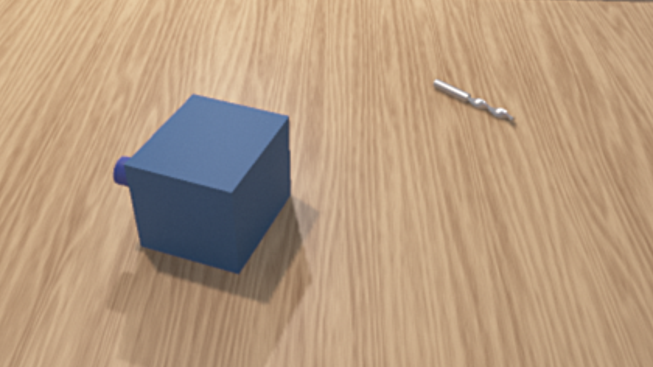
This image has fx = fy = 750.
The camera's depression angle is 39°.
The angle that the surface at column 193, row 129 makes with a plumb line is 90°.
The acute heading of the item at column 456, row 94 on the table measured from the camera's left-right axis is 43°.
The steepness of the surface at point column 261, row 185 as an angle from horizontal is 90°.
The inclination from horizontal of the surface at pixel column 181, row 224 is 90°.
